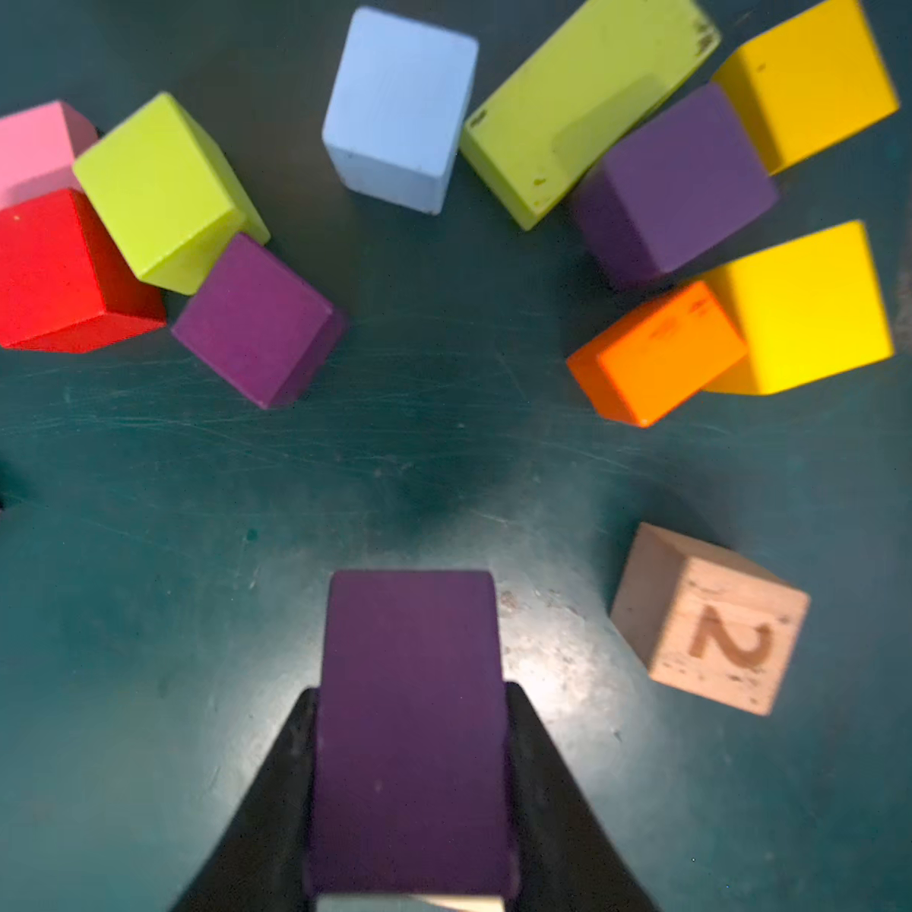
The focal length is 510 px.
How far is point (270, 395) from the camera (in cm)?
12.5
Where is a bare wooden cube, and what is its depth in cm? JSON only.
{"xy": [709, 619], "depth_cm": 12.2}
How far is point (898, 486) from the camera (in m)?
0.15
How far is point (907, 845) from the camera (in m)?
0.15
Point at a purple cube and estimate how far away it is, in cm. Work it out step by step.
Position in the image: (679, 188)
Edges: (632, 133), (707, 250)
Span in pixels = √((707 − 632)² + (250 − 133)²) = 139 px
True span ≈ 3.0 cm
Depth = focal length × true span ÷ span in pixels = 510 × 3.0 ÷ 139 = 11.0 cm
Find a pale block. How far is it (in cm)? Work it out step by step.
Position in the image: (405, 74)
Edges: (332, 92), (461, 127)
Span in pixels = √((461 − 332)² + (127 − 92)²) = 134 px
True span ≈ 3.1 cm
Depth = focal length × true span ÷ span in pixels = 510 × 3.1 ÷ 134 = 11.8 cm
